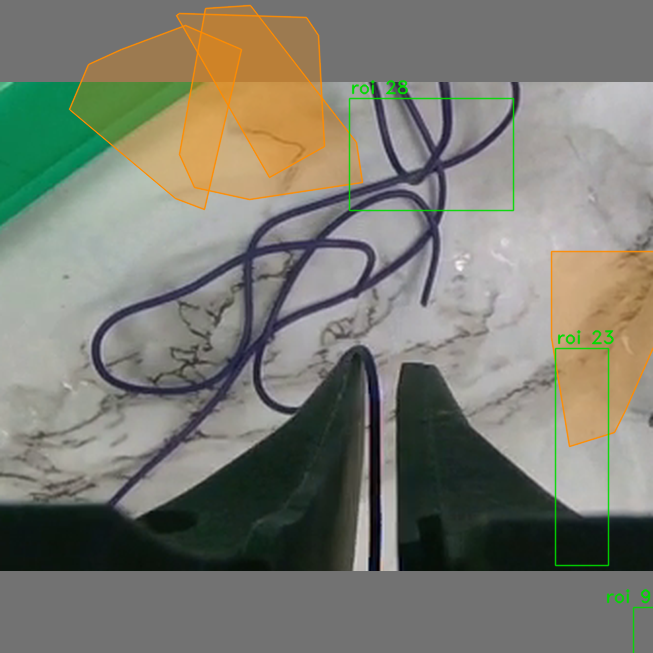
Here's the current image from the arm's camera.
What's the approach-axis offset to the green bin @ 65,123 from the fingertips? 3 centimetres.
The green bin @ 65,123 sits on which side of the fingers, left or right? Left.
